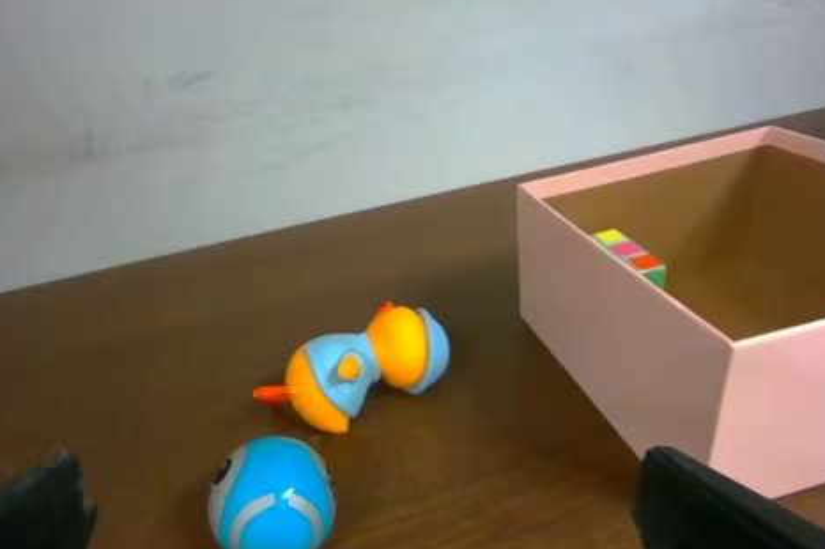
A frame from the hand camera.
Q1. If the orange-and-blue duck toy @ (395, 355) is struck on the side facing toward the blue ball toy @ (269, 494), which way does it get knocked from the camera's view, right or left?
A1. right

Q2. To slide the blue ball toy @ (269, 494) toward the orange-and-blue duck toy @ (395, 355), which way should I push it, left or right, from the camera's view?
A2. right

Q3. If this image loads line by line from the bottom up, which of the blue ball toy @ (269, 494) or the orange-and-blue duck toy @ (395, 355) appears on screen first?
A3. the blue ball toy

